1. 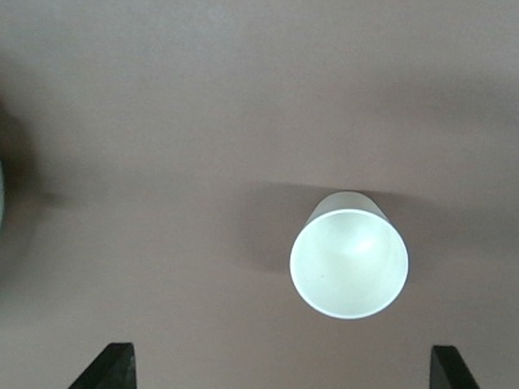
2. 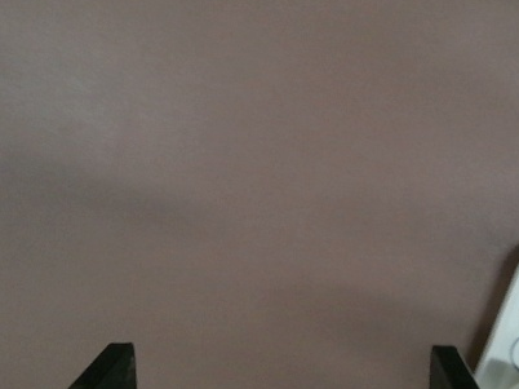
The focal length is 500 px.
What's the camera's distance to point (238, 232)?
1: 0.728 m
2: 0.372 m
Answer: 2
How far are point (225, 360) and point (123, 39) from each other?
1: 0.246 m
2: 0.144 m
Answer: 1
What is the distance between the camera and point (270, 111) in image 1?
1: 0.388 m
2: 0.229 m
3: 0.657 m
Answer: 1
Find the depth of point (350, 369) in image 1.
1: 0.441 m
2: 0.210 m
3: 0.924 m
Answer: 1
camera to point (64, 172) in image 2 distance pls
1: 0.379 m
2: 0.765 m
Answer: 1
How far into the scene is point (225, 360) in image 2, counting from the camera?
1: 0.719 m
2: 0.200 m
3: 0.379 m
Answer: 3
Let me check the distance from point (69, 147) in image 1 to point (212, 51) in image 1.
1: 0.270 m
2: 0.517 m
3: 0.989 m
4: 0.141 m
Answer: 4
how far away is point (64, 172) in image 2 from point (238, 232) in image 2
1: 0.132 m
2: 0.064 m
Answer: 1
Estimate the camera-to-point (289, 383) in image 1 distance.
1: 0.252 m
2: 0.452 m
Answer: 2
